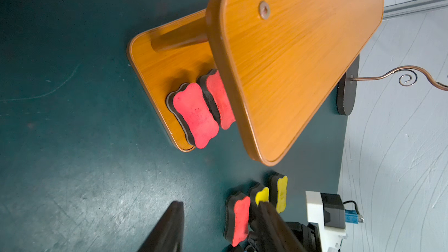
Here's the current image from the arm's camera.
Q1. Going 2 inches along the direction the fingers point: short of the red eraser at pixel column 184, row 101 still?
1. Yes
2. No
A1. 1

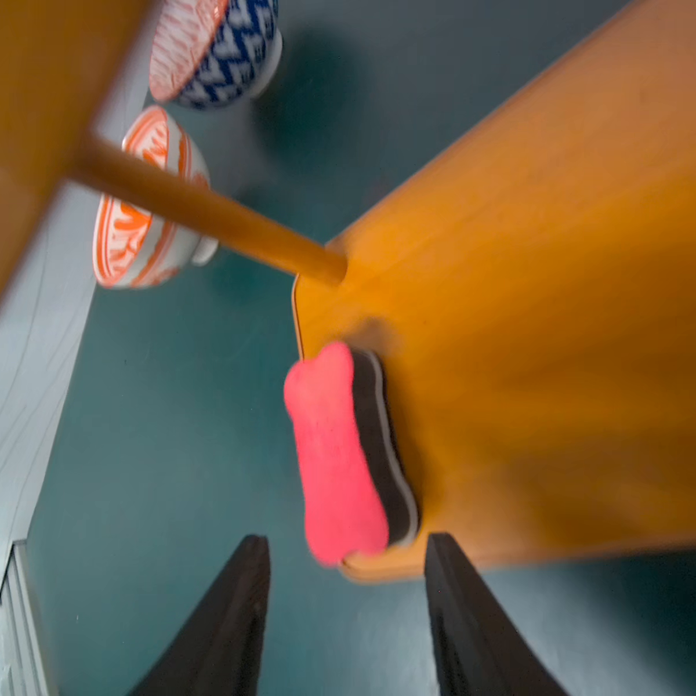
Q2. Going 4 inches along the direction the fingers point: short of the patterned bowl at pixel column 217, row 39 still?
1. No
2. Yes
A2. 2

